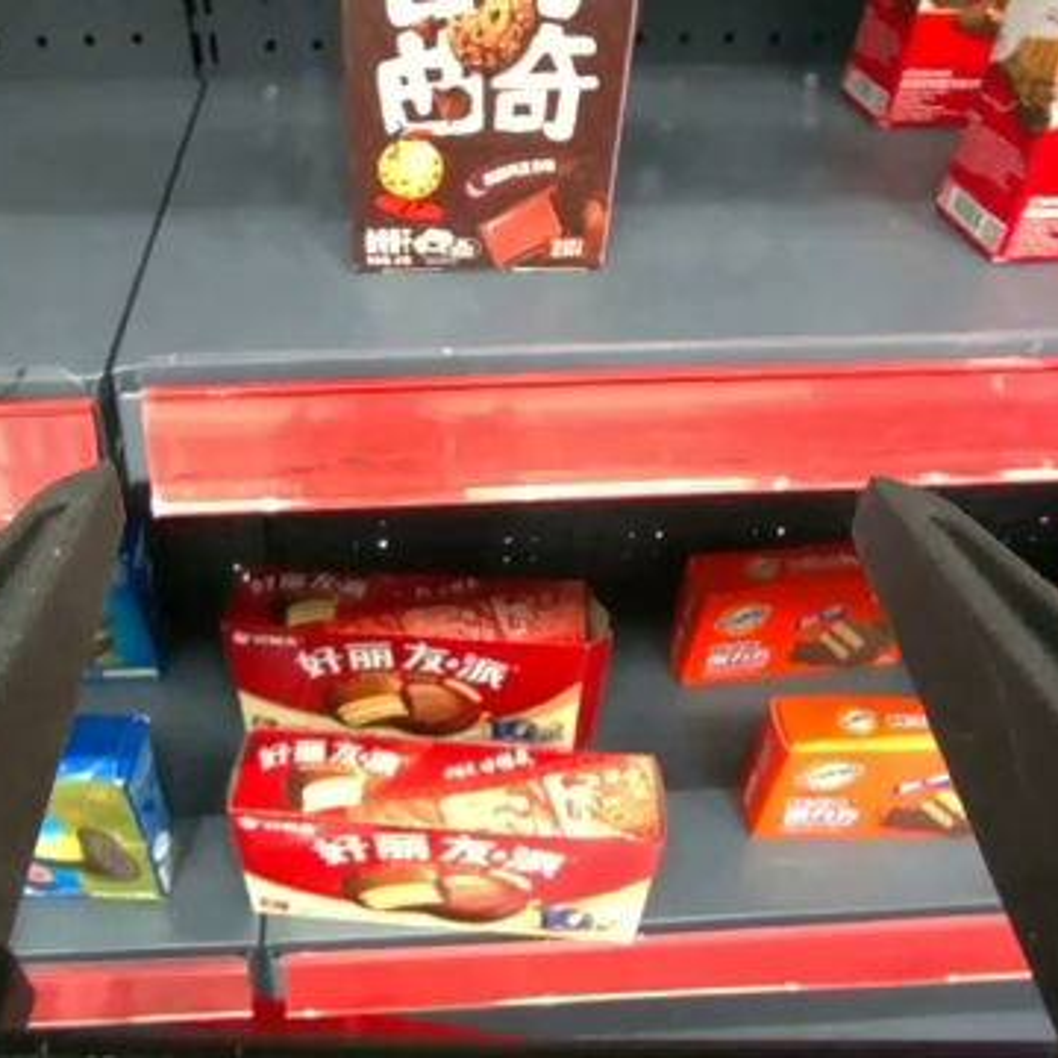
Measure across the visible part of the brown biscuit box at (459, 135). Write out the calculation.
Real span ≈ 8.9 cm
Edges: (351, 135), (618, 135)
Span in the image = 618 - 351 = 267 px
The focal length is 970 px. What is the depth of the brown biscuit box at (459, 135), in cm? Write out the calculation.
Distance from the camera = focal length × real span / span in the image = 970 × 8.9 / 267 = 32.3 cm
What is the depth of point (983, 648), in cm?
9.6
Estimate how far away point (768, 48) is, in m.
0.538
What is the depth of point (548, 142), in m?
0.322
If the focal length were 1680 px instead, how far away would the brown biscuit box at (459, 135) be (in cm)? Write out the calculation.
Distance from the camera = focal length × real span / span in the image = 1680 × 8.9 / 267 = 56.0 cm
